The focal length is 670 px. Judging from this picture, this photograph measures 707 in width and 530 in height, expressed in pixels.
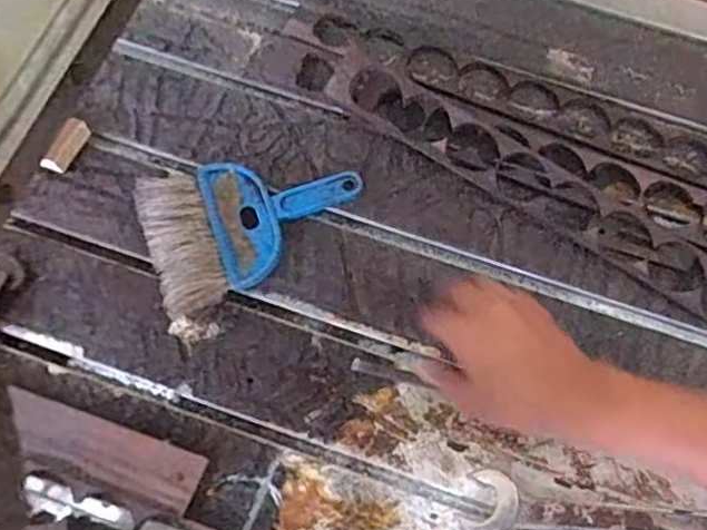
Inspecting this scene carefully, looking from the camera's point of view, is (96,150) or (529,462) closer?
(529,462)

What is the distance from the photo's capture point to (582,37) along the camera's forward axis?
0.658m

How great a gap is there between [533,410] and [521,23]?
16.89 inches

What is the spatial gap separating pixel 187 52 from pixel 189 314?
27.9cm

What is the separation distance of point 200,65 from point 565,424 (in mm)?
516

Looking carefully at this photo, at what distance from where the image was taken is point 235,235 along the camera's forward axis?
0.637m

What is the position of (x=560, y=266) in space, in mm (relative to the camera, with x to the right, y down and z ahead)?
(190, 1, 584)

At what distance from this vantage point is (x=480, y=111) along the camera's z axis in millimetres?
631

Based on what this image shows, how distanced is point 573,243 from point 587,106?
0.464 feet

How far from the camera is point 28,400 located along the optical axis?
61.3cm

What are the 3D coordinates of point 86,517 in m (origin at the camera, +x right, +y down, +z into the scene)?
(-0.205, 0.204, 0.581)

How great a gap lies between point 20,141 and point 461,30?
0.477 meters

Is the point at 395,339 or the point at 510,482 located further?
the point at 395,339

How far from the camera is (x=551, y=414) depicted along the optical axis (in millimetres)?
408

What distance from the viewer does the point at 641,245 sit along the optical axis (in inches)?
21.98

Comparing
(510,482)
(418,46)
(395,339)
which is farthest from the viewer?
(418,46)

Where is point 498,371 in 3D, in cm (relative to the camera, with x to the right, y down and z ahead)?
(9.7, 7.0, 42.6)

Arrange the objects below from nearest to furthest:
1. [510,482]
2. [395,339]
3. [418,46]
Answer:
[510,482] → [395,339] → [418,46]

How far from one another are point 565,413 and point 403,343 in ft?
0.665

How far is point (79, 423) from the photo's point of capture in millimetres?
601

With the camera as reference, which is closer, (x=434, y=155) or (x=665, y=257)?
(x=665, y=257)

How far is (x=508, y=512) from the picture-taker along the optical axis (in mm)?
510

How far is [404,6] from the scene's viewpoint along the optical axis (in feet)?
2.308
